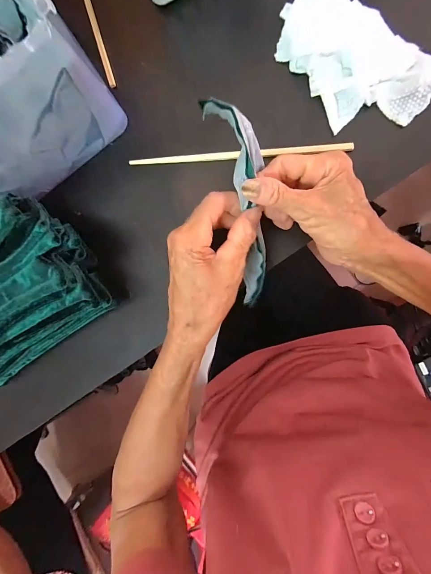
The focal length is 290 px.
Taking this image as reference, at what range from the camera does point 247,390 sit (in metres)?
0.412

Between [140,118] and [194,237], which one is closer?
[194,237]

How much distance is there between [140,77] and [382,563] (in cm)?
48.1

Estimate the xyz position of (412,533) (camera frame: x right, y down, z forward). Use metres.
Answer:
(0.123, 0.150, 0.182)

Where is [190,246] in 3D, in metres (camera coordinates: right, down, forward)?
(-0.017, -0.033, 0.219)

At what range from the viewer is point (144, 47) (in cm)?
32.7

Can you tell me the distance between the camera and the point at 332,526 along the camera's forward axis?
0.658ft

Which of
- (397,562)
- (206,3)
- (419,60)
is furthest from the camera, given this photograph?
(206,3)

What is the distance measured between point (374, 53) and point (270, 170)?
165 millimetres

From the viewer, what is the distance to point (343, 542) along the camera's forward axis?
19.1 centimetres

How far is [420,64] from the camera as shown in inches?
9.30

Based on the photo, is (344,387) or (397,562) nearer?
(397,562)

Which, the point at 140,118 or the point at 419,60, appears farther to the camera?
the point at 140,118

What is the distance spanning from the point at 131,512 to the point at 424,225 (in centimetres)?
107.7

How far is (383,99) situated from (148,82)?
26.9cm

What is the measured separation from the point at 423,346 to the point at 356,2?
622 millimetres

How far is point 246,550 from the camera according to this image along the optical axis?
0.705 feet

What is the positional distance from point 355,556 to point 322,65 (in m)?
0.373

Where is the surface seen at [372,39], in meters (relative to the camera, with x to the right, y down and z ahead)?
(0.149, -0.235, 0.241)

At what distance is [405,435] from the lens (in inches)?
10.44

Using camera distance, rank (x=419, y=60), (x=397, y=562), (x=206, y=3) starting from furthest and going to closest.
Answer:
(x=206, y=3), (x=419, y=60), (x=397, y=562)

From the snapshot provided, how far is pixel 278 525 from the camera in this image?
0.717 ft

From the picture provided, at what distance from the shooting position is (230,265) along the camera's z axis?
224mm
